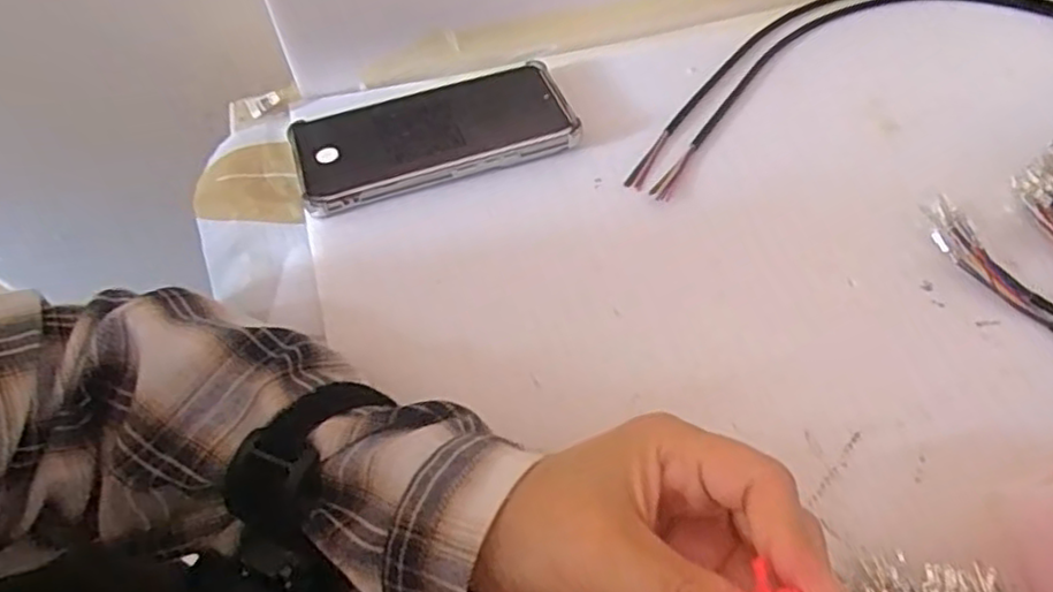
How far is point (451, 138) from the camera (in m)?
0.44
